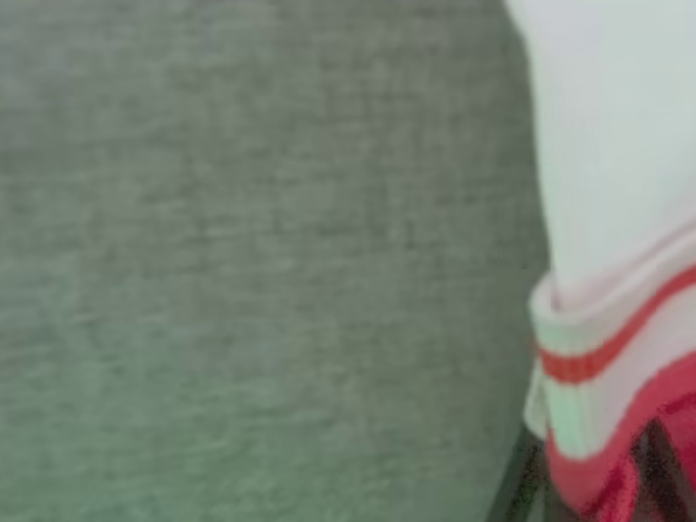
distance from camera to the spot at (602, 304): 8.3 centimetres
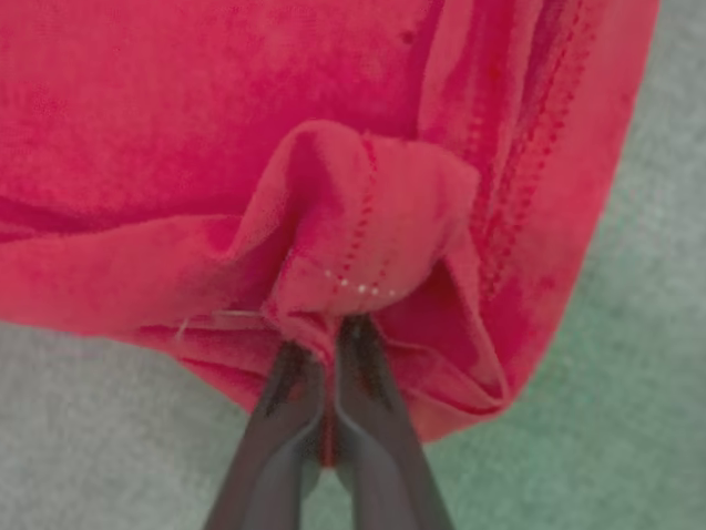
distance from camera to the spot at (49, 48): 10.1 centimetres
